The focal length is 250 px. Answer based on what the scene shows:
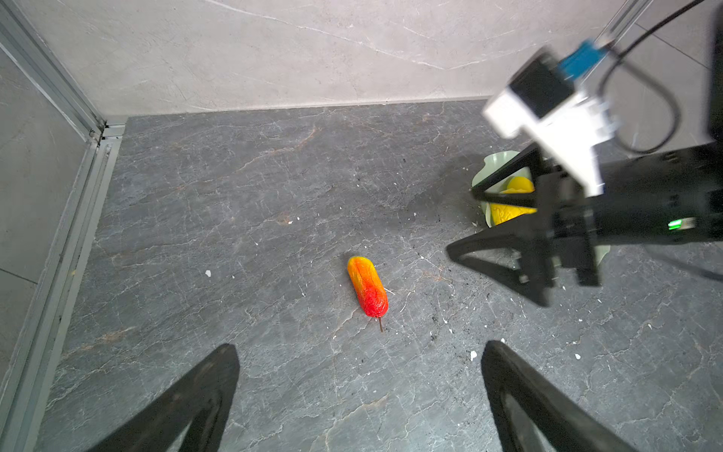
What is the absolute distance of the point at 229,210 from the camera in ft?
1.34

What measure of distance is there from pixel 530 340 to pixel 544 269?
0.25 m

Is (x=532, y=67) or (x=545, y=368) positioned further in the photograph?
(x=545, y=368)

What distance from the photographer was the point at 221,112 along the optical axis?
521mm

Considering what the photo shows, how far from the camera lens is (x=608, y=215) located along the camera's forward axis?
0.556ft

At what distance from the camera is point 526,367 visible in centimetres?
7.6

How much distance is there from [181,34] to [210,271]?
37.5 centimetres

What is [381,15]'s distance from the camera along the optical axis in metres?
0.49

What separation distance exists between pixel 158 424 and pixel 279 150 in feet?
1.55

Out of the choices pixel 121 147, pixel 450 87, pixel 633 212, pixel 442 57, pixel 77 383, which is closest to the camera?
pixel 633 212

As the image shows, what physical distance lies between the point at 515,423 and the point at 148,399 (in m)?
0.37

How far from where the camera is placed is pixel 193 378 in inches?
2.88

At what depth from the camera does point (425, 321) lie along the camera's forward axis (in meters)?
0.35

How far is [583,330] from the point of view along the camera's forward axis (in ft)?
1.25

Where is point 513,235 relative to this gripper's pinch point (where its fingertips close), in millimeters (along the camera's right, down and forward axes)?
(111, -38, 90)

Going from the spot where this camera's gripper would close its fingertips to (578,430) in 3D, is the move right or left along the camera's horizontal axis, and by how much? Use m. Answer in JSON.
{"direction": "right", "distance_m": 0.049}

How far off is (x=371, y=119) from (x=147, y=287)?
48.6 centimetres

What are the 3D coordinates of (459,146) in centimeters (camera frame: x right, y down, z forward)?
(22.1, -14.8, 56.8)

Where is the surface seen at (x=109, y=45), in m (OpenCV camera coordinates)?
(-0.409, -0.261, 0.409)

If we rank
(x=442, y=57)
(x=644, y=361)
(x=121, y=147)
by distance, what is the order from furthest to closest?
(x=442, y=57), (x=121, y=147), (x=644, y=361)

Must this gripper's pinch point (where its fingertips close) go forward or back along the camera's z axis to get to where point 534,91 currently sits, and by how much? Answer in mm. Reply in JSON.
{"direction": "forward", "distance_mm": 74}

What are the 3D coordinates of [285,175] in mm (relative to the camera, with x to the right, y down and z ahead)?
(-137, -71, 458)

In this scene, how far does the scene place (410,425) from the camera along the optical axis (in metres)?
0.29

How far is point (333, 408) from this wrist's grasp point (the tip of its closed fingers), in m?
0.25

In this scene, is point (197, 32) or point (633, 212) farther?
point (197, 32)

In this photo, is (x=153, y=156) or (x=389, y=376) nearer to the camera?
(x=389, y=376)

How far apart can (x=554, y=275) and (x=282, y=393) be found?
29.8cm
